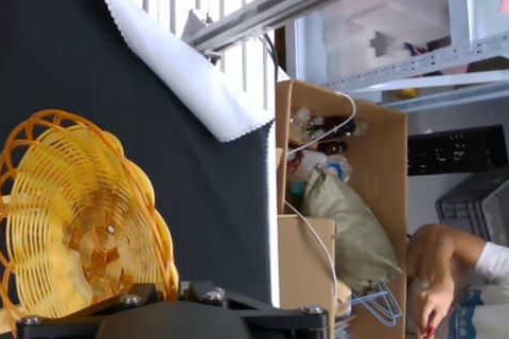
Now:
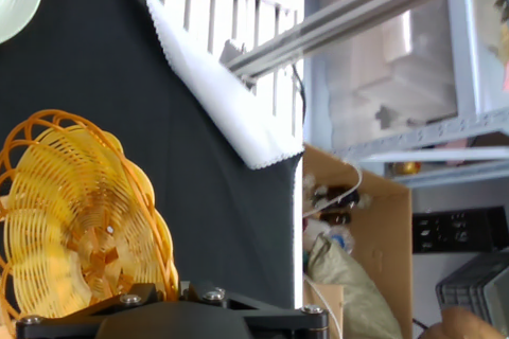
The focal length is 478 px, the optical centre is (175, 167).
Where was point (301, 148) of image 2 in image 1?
[270, 118]
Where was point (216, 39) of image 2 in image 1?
[179, 12]
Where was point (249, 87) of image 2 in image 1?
[214, 61]
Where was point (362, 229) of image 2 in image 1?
[358, 156]
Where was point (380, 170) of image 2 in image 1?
[377, 97]
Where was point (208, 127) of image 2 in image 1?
[175, 106]
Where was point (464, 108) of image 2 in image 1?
[457, 36]
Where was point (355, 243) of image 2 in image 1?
[352, 169]
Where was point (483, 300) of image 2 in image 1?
[481, 213]
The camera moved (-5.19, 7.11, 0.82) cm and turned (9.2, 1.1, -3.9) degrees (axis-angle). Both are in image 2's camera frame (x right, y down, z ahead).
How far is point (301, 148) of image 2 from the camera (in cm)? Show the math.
Match in image 1: (270, 118)
Lens distortion: small
Without the rotation = (270, 118) rotated by (-9.2, -1.1, 3.9) degrees = (261, 201)
Shift in y = 201 - 148 = 53 px
Pixels from centre = 201 - 167 = 34 px
Depth = (focal length * move down - pixels from centre * move ahead) / shift = (478 * 7.11 - 34 * 0.82) / 53 = (3398.58 - 27.88) / 53 = 3370.7 / 53 = 63.6 cm
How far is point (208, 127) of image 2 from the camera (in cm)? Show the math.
Match in image 1: (175, 106)
Lens distortion: small
Without the rotation = (175, 106) rotated by (-9.2, -1.1, 3.9) degrees = (167, 183)
Shift in y = 183 - 127 = 56 px
Pixels from centre = 183 - 167 = 16 px
Depth = (focal length * move down - pixels from centre * move ahead) / shift = (478 * 7.11 - 16 * 0.82) / 56 = (3398.58 - 13.12) / 56 = 3385.46 / 56 = 60.5 cm
